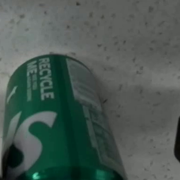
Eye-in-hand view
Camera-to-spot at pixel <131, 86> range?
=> 0.221 meters
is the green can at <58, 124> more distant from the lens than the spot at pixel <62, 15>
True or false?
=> false
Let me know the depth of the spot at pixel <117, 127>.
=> 0.239 meters
